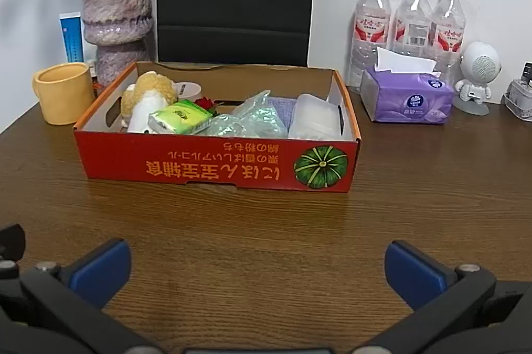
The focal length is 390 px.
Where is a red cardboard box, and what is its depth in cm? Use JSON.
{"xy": [111, 154], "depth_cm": 43.3}
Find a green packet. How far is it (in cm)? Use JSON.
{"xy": [184, 116], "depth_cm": 46.8}
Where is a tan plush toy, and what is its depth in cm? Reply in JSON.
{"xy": [152, 92], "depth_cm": 48.7}
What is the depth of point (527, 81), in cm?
66.3
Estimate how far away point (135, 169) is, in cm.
44.4
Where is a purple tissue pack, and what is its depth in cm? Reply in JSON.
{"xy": [394, 97], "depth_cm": 58.1}
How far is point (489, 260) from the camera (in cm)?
35.2
